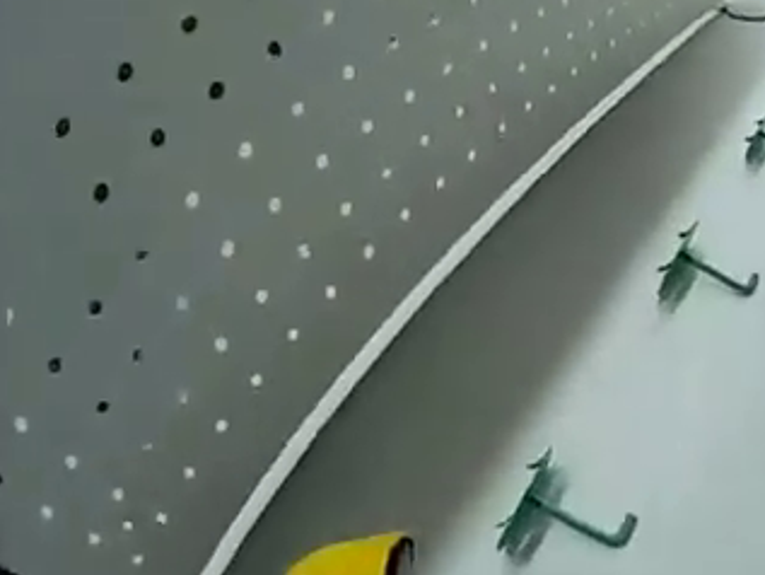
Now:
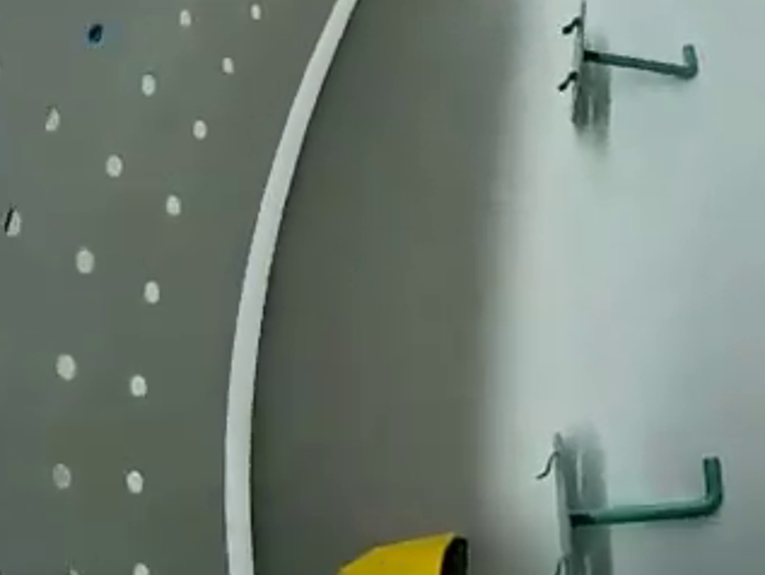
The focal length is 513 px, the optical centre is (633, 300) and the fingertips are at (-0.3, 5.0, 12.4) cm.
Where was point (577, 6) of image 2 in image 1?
[693, 222]
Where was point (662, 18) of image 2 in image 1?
[755, 250]
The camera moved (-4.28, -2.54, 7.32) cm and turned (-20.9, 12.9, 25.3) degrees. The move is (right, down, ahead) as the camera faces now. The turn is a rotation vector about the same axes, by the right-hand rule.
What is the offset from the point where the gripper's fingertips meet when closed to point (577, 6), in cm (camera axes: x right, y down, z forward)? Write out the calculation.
Match in image 1: (693, 222)
Lens distortion: too large to triangulate
Depth ≈ 17.4 cm
Right of the camera ≈ -2.1 cm
Down from the camera ≈ -11.4 cm
From the fingertips = (right, down, depth) - fingertips = (-2.1, -11.4, 17.4) - (-0.3, 5.0, 12.4) = (-1.8, -16.4, 5.0) cm
Between the fingers? no
